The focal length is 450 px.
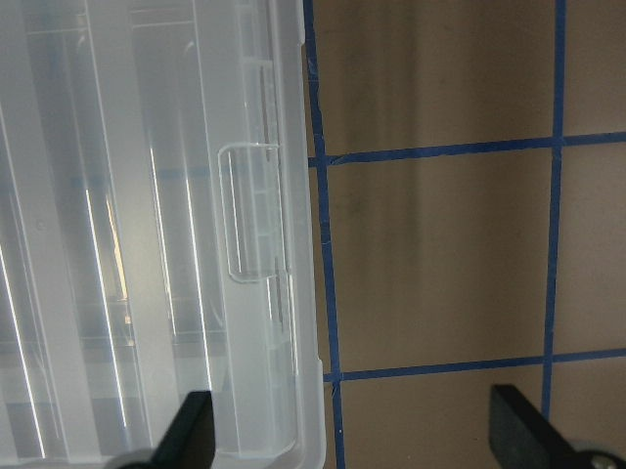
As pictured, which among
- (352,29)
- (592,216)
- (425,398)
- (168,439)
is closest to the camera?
(168,439)

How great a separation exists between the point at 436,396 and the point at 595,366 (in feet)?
0.597

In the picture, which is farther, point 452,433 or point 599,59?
point 452,433

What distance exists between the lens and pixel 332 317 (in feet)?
1.613

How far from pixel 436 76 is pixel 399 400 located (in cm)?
35.0

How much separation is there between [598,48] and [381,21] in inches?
8.30

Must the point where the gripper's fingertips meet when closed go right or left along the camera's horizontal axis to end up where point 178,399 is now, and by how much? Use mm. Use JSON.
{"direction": "left", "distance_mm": 147}

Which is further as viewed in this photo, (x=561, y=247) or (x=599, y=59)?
(x=561, y=247)

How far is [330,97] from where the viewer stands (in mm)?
439

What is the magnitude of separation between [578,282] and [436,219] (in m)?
0.173

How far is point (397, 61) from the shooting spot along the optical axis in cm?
43.3

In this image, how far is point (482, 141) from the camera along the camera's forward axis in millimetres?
452

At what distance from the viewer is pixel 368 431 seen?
0.526 m

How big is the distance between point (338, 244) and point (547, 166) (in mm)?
225

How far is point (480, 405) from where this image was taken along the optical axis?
0.521 m

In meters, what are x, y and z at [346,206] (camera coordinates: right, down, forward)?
(0.032, -0.028, 0.464)

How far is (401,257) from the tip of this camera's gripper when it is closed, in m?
0.329

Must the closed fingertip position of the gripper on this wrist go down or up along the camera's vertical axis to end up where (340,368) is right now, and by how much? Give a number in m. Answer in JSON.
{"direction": "down", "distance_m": 0.092}

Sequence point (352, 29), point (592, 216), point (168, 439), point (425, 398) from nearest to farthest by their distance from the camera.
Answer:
point (168, 439) < point (352, 29) < point (592, 216) < point (425, 398)

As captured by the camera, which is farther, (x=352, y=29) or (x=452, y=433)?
(x=452, y=433)

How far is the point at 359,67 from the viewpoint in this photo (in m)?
0.434

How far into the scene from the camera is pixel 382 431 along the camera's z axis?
526 millimetres

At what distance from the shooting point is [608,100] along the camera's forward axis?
0.446 m

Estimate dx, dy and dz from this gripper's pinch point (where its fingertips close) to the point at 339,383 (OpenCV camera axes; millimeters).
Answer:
(16, 110, 350)

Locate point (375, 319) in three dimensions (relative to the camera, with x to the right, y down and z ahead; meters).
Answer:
(0.065, 0.093, 0.493)

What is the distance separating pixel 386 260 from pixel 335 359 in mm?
125

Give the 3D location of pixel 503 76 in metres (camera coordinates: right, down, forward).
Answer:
(0.182, -0.153, 0.439)
